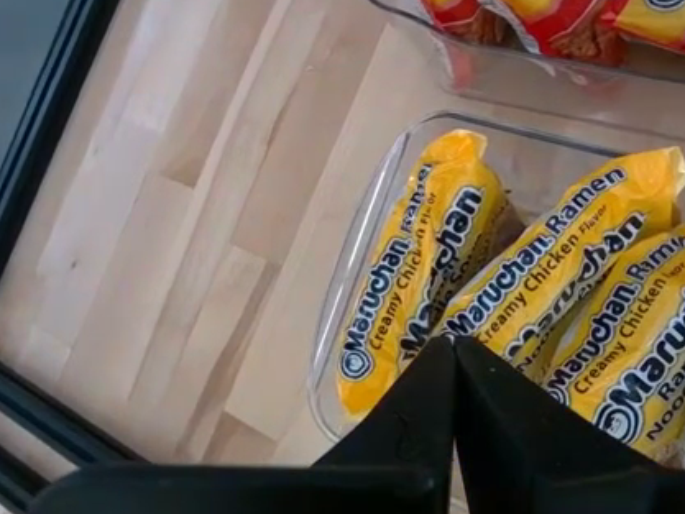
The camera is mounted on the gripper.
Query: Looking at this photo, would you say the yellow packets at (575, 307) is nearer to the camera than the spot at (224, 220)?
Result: yep
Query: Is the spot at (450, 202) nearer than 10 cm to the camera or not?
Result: nope
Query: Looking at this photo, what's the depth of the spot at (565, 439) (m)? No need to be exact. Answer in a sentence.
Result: From where the picture was taken, the spot at (565, 439) is about 0.06 m away.
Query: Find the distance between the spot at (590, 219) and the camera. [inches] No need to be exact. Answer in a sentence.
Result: The spot at (590, 219) is at a depth of 9 in.
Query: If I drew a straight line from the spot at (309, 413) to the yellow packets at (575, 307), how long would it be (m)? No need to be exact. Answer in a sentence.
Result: The distance from the spot at (309, 413) to the yellow packets at (575, 307) is 0.18 m.
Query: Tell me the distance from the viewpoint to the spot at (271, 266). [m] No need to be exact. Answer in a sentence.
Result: The spot at (271, 266) appears at a camera distance of 0.37 m.
